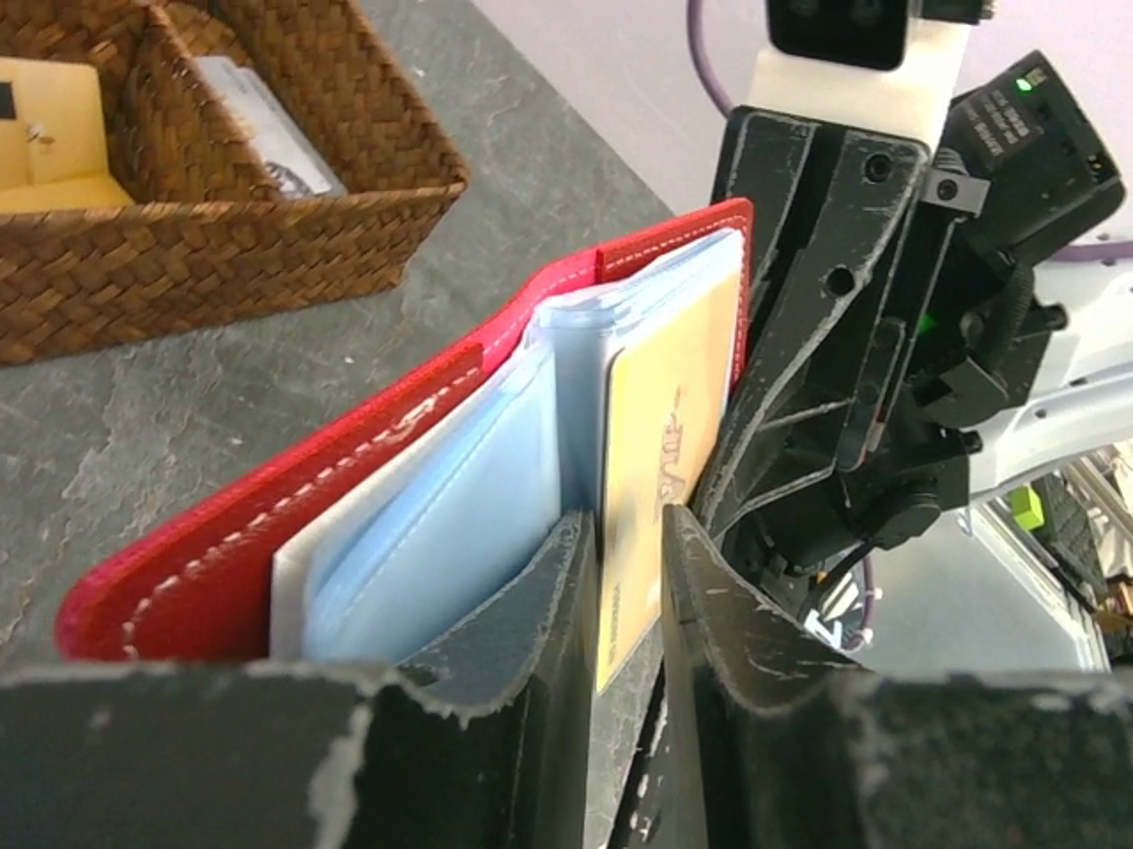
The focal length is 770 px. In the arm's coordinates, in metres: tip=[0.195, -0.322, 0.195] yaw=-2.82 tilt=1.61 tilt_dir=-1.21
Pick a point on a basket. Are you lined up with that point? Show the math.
Basket: at (9, 290)
Spot straight below the gripper: (284, 772)
Error right in the image ~ -0.133 m
Error up in the image ~ 0.096 m
Image right, in the arm's axes = (cos(yaw), sin(yaw)) = (cos(-2.82), sin(-2.82)) = (-0.949, -0.316)
Image up, in the arm's axes = (-sin(yaw), cos(yaw)) = (0.316, -0.949)
Move = error right * image right + error up * image up = -0.133 * (-0.949, -0.316) + 0.096 * (0.316, -0.949) = (0.157, -0.049) m
Goal = tip + move = (0.195, -0.322) + (0.157, -0.049) = (0.352, -0.371) m
Distance to move = sqrt(0.157**2 + (-0.049)**2) = 0.164 m
Lined up (within 0.02 m)? 0.164 >= 0.02, so no
